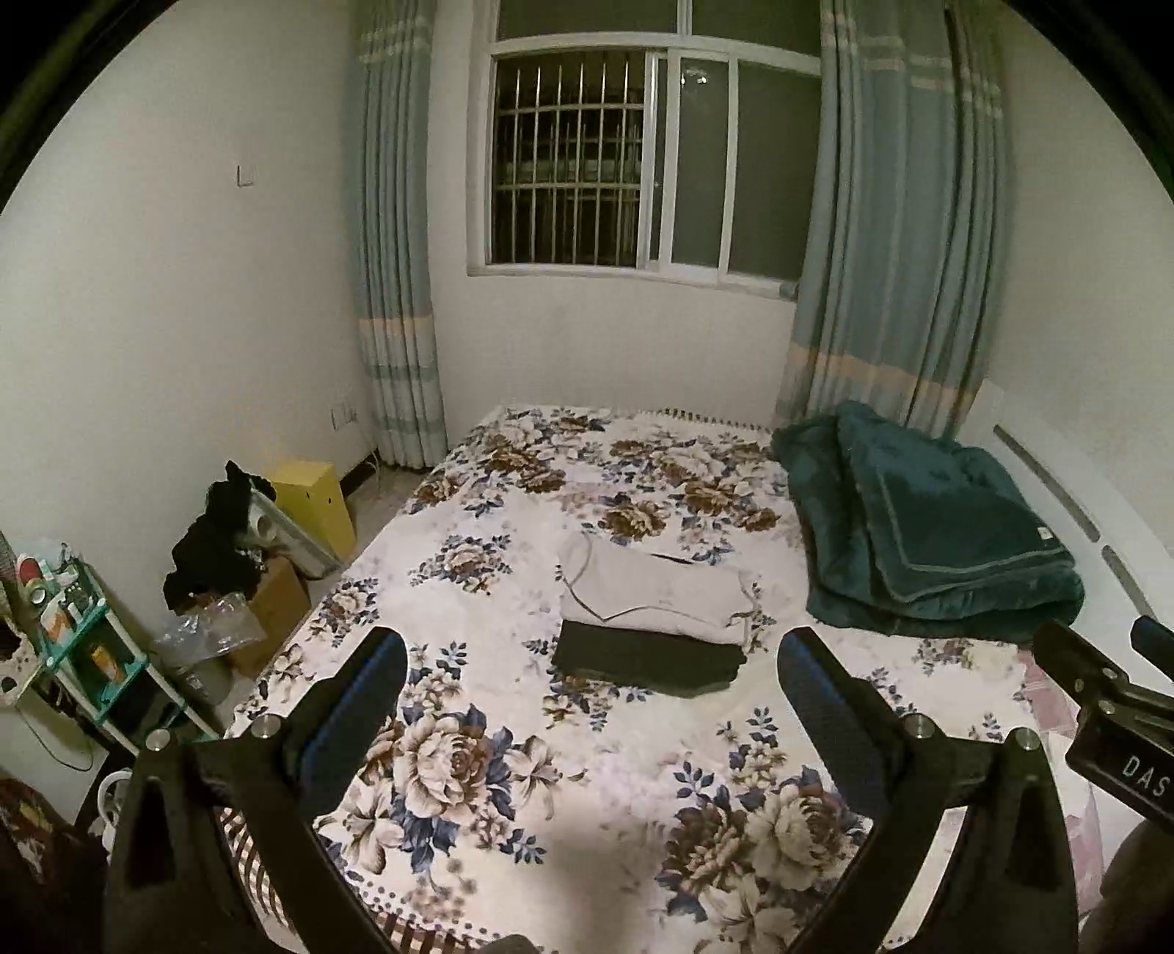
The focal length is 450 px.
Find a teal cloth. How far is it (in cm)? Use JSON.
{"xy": [923, 538], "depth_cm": 69.0}
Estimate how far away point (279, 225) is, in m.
1.09
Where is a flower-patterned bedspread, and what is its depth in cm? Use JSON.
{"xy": [580, 816], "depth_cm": 52.1}
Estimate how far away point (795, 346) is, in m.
1.42
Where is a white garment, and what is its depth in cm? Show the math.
Pixel: (621, 588)
Edge pixels: (562, 573), (755, 607)
Size in pixels = √((755 - 562)² + (607 - 573)²) = 196 px
Real size ≈ 31.7 cm
Distance from the camera = focal length × real size / size in pixels = 450 × 31.7 / 196 = 72.8 cm
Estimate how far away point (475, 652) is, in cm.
75.6
